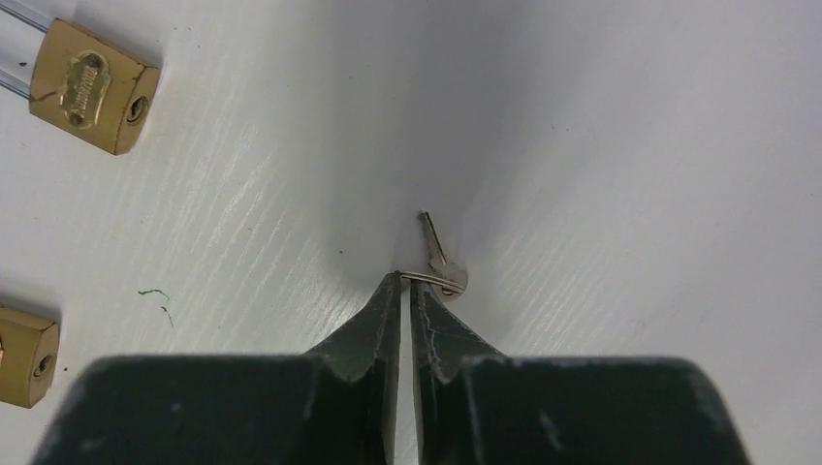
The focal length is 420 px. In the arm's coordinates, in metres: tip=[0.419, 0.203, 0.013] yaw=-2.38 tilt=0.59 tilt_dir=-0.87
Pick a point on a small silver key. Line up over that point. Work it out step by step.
Small silver key: pixel (432, 241)
Where the gripper would land: (404, 276)
Gap right in the image ≈ 0.010 m
Gap up in the image ≈ 0.014 m
Image right, in the arm's axes = (cos(yaw), sin(yaw)) = (cos(-2.38), sin(-2.38)) = (-0.724, -0.690)
Image up, in the arm's axes = (-sin(yaw), cos(yaw)) = (0.690, -0.724)
Move = gap right · image right + gap up · image up = 0.010 · (-0.724, -0.690) + 0.014 · (0.690, -0.724) = (0.002, -0.017) m
New position = tip + move = (0.419, 0.203) + (0.002, -0.017) = (0.421, 0.186) m
Length of the move = √(0.002² + (-0.017)²) = 0.017 m
Lined up before moving (within 0.02 m)? 0.017 < 0.02, so yes
